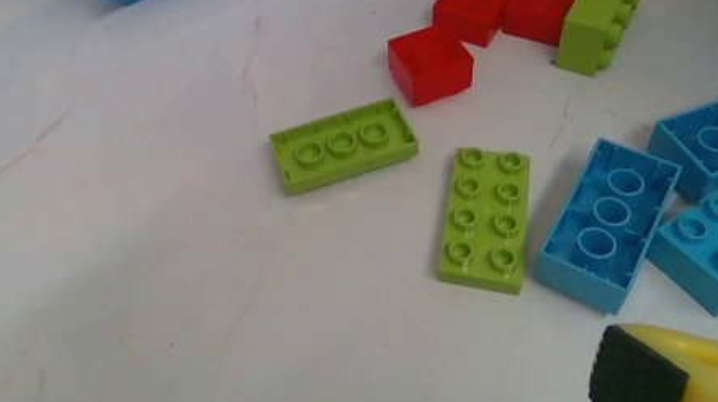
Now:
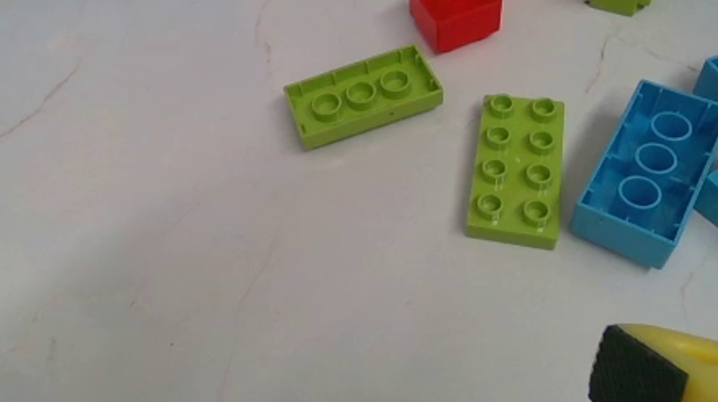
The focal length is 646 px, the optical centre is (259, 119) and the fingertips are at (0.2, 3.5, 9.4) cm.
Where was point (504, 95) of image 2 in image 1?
[475, 148]
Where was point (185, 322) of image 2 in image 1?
[171, 357]
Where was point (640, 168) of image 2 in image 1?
[597, 220]
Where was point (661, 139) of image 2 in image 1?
[616, 194]
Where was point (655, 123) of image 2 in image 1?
[611, 178]
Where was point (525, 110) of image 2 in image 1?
[494, 163]
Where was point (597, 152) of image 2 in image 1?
[559, 204]
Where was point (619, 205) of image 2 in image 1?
[578, 254]
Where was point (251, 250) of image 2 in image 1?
[235, 290]
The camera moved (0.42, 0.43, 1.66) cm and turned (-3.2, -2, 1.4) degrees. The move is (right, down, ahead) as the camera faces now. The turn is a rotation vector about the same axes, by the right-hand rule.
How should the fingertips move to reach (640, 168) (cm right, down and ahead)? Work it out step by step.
Match in image 1: (597, 220)
Lens distortion: small, but the point shifts too little to triangulate reliably
Depth ≈ 22.1 cm
Right of the camera ≈ 13.2 cm
Down from the camera ≈ 1.7 cm
From the fingertips = (right, down, depth) - fingertips = (13.2, 1.7, 22.1) - (0.2, 3.5, 9.4) = (13.0, -1.8, 12.7) cm
Would closing now pinch that exact spot? no
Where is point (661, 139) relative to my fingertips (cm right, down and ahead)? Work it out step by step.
Match in image 1: (616, 194)
Lens distortion: small, but the point shifts too little to triangulate reliably
Depth ≈ 22.7 cm
Right of the camera ≈ 14.3 cm
Down from the camera ≈ 0.7 cm
From the fingertips = (right, down, depth) - fingertips = (14.3, 0.7, 22.7) - (0.2, 3.5, 9.4) = (14.1, -2.8, 13.3) cm
Would closing now pinch that exact spot? no
